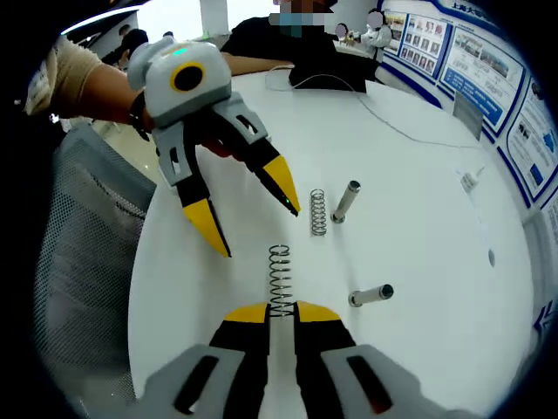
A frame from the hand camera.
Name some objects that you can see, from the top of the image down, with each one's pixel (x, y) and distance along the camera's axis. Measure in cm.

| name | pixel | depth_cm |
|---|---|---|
| white humanoid robot | [189, 96] | 11.1 |
| metal pin | [353, 188] | 15.1 |
| metal spring | [318, 225] | 19.5 |
| metal pin | [357, 298] | 14.6 |

